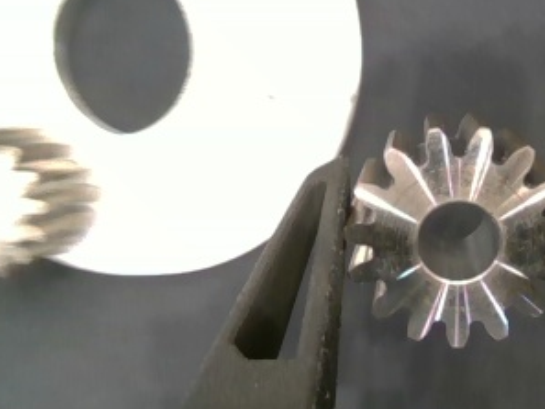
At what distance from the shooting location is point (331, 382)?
0.272 ft

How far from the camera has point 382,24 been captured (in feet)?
0.557

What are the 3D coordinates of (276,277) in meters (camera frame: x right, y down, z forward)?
(0.001, 0.011, 0.091)

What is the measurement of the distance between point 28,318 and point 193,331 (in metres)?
0.058

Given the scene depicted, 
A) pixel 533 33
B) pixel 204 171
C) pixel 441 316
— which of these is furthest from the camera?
pixel 204 171

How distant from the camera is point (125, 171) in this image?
0.193 meters

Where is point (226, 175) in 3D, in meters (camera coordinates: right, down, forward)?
(-0.013, -0.009, 0.184)

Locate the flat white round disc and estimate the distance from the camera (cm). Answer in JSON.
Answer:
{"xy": [259, 39], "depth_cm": 17.4}

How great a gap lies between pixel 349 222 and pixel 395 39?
83 millimetres

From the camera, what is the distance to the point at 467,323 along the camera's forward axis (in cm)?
10.5

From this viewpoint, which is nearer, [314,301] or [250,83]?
[314,301]

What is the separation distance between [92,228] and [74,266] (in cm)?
2.0

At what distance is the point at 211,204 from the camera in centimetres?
18.8

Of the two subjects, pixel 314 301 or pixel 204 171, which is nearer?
pixel 314 301

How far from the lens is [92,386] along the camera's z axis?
0.717 ft

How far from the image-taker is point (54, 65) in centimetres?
19.6

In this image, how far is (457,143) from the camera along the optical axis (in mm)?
107

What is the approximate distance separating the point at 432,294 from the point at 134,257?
11.6cm
